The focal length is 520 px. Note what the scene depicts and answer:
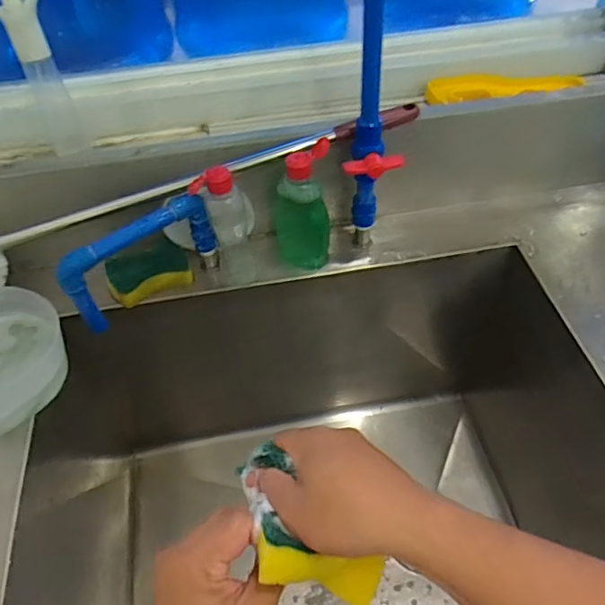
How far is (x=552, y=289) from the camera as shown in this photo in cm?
63.5

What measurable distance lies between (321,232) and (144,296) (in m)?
0.231

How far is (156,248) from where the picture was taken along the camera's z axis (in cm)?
66.8

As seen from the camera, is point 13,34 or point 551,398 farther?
point 551,398

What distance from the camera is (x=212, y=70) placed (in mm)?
677

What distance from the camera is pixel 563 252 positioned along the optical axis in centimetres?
66.8

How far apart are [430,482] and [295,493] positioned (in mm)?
632

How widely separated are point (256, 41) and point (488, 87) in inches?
13.66

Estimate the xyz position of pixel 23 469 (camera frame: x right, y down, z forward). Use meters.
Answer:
(-0.277, 0.167, 0.522)

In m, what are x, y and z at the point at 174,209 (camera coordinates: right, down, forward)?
(-0.141, -0.102, 0.577)

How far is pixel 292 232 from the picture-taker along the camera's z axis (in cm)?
64.8

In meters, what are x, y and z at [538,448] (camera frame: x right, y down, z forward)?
(0.330, 0.204, 0.734)

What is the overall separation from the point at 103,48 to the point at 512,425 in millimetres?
831

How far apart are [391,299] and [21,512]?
2.358 ft

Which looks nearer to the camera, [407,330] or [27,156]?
[27,156]

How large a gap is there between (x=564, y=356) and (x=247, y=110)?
0.505 metres

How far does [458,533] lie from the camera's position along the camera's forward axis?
275 mm

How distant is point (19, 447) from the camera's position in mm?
540

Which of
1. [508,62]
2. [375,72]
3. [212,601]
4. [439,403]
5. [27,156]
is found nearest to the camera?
[212,601]

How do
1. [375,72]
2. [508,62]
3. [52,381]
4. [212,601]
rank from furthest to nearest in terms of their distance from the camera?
1. [508,62]
2. [52,381]
3. [375,72]
4. [212,601]

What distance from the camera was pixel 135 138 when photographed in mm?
679

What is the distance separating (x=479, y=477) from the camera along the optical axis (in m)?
0.883
